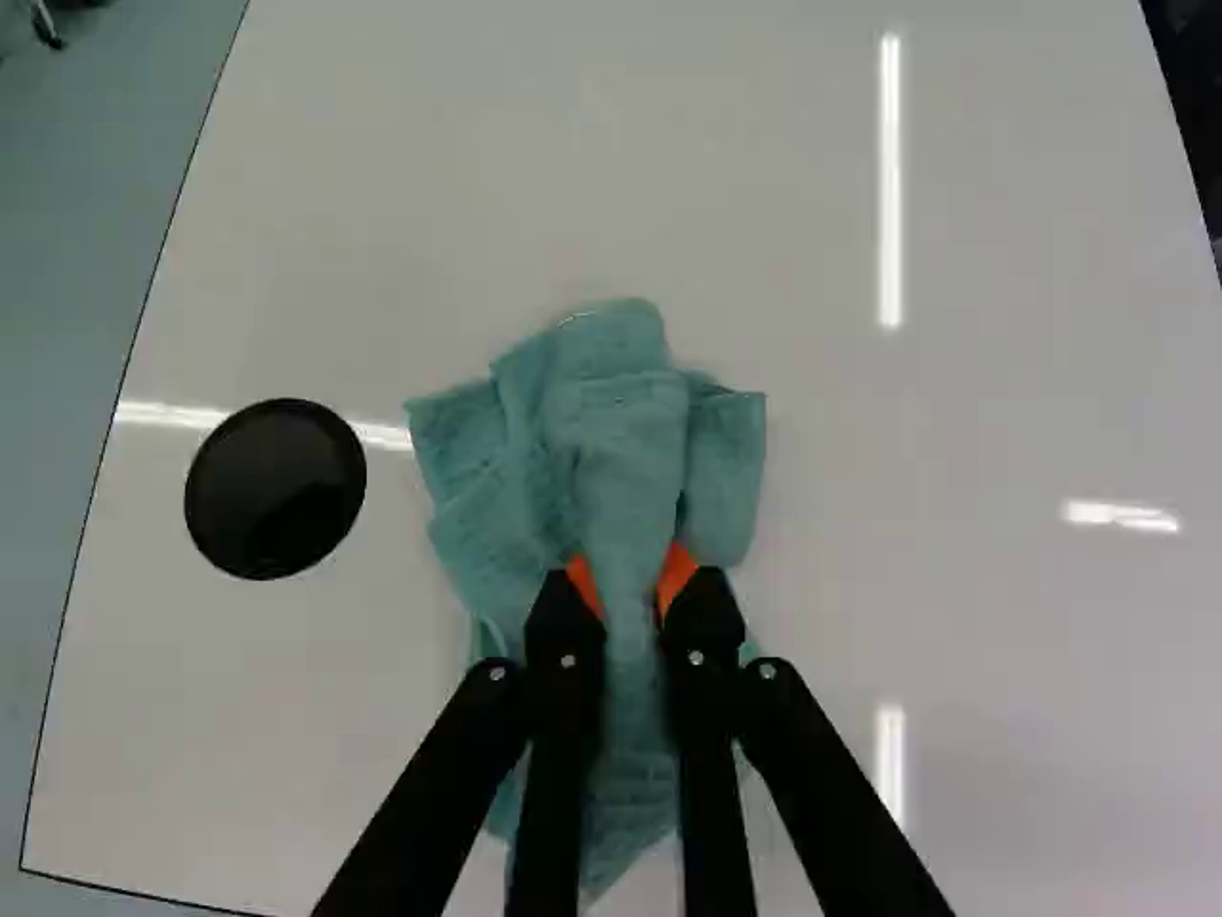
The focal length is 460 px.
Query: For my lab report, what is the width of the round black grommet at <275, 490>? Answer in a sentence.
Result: The span of the round black grommet at <275, 490> from edge to edge is 9.3 cm.
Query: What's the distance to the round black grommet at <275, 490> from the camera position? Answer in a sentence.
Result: Relative to the camera, the round black grommet at <275, 490> sits at a depth of 22.3 cm.
